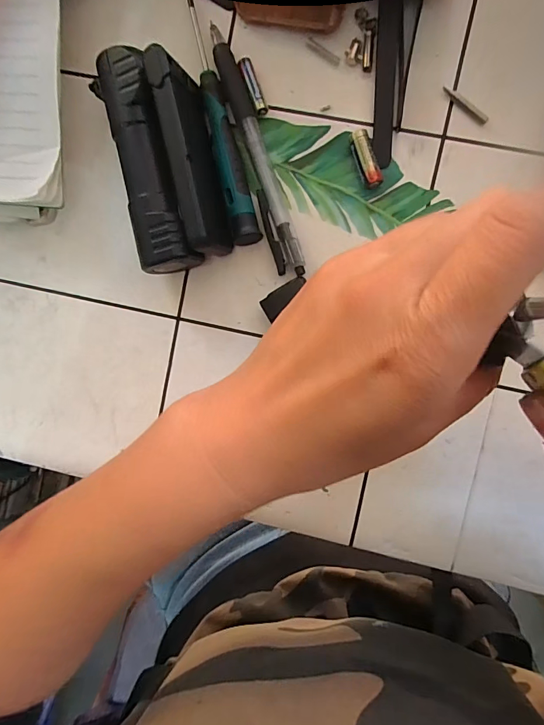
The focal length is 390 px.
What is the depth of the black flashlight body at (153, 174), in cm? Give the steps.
Edge pixels: (108, 47), (174, 271)
Actual size across the line of sight ≈ 12.0 cm
Size in pixels = √((174 − 108)² + (271 − 47)²) = 234 px
Distance = focal length × actual size / size in pixels = 390 × 12.0 / 234 = 20.0 cm
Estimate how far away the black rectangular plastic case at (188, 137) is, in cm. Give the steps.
Edge pixels: (164, 49), (214, 255)
Actual size across the line of sight ≈ 10.4 cm
Size in pixels = √((214 − 164)² + (255 − 49)²) = 212 px
Distance = focal length × actual size / size in pixels = 390 × 10.4 / 212 = 19.1 cm
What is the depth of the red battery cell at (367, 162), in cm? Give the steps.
Edge pixels: (355, 130), (376, 187)
Actual size across the line of sight ≈ 3.2 cm
Size in pixels = √((376 − 355)² + (187 − 130)²) = 61 px
Distance = focal length × actual size / size in pixels = 390 × 3.2 / 61 = 20.5 cm
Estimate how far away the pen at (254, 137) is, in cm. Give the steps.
Edge pixels: (211, 23), (303, 276)
Actual size across the line of sight ≈ 14.3 cm
Size in pixels = √((303 − 211)² + (276 − 23)²) = 269 px
Distance = focal length × actual size / size in pixels = 390 × 14.3 / 269 = 20.7 cm
